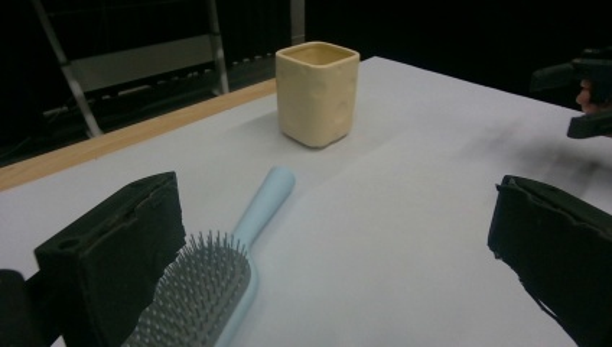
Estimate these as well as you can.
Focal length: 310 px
Checking: how far is the light blue hairbrush seen at 217,272 from the cream square cup seen at 318,93? Reply in plain English.
Answer: approx 8.8 inches
Longest visible extent of the cream square cup seen at 318,93? Reply in plain English.
Answer: It measures roughly 5.5 inches.
How wide is the cream square cup seen at 318,93, so I know how far to open the claw? Reply in plain English.
Answer: About 3.9 inches, judging by the image.
Range to the light blue hairbrush seen at 217,272? Reply in plain English.
Answer: Roughly 8.9 inches from the viewpoint.
